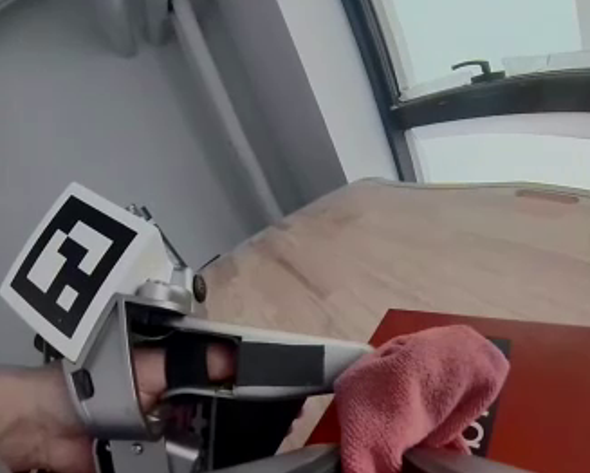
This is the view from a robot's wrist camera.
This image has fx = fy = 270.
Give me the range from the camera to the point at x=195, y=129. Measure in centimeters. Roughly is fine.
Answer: Somewhere near 191 cm.
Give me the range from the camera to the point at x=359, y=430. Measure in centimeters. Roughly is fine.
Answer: Approximately 7 cm.
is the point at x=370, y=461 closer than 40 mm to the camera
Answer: nope
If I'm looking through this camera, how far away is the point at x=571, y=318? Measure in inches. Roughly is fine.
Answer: I'd say 6 in.
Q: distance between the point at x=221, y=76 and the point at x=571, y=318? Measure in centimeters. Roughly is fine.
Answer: Straight line: 177 cm.
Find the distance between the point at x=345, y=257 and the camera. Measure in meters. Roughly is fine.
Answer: It's 0.45 m away.
